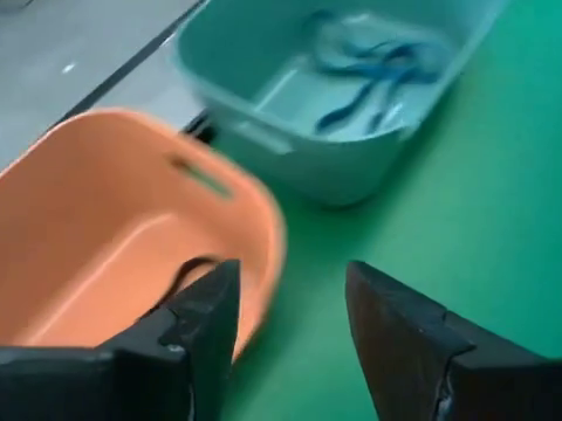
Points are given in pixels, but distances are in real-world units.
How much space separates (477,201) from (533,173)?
5.8 cm

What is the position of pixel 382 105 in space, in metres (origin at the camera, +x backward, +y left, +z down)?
(-0.377, -0.098, -0.102)

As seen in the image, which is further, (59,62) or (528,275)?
(59,62)

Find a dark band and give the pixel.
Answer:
(180, 273)

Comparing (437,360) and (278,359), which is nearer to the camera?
(437,360)

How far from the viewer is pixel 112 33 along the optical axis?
1.813 m

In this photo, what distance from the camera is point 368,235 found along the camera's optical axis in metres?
0.321

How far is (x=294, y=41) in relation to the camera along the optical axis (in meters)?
0.409

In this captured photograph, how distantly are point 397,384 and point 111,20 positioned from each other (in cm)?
222.4

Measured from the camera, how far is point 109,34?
5.939 ft

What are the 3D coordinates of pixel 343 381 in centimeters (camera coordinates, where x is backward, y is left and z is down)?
(-26.9, -4.4, 12.1)

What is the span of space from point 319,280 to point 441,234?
0.108 meters

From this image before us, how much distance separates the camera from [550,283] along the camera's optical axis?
0.958 ft

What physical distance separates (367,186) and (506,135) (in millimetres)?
155

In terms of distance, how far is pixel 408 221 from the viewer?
1.064 ft

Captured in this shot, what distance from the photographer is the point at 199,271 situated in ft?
1.020

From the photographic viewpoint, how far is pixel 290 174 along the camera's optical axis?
0.302 meters

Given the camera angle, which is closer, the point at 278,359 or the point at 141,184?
the point at 278,359
